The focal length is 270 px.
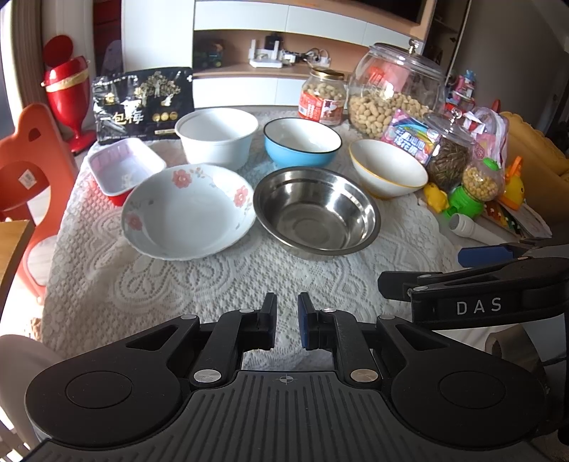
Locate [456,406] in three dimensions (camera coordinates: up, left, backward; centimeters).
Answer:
(-3.9, -3.9, -4.2)

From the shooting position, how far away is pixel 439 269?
1.211ft

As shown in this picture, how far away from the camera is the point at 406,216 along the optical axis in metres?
0.447

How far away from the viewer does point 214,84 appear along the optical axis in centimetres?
151.6

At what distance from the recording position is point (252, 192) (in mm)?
371

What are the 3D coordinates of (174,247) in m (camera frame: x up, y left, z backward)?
(-0.017, 0.145, -0.330)

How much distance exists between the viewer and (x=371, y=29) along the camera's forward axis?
4.668 ft

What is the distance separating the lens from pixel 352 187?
395 mm

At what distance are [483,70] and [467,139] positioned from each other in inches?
119.72

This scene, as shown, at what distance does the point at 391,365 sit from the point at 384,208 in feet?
1.379

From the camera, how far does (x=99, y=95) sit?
0.414 metres

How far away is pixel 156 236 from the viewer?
0.336 m

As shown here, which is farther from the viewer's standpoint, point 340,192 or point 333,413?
point 340,192

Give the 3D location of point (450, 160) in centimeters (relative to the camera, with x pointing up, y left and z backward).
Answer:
(15.2, -33.8, -45.2)

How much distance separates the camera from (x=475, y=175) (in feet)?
1.333

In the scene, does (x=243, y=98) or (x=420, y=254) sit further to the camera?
(x=243, y=98)

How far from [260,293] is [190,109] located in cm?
41.7

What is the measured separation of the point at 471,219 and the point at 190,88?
63.4cm

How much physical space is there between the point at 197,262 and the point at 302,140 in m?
0.321

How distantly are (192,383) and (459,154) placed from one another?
1.903ft

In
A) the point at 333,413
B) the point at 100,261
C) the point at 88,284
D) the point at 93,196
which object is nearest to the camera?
the point at 333,413

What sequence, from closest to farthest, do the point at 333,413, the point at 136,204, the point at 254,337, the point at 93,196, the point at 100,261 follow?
the point at 333,413 → the point at 254,337 → the point at 100,261 → the point at 136,204 → the point at 93,196

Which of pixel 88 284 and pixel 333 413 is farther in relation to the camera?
pixel 88 284
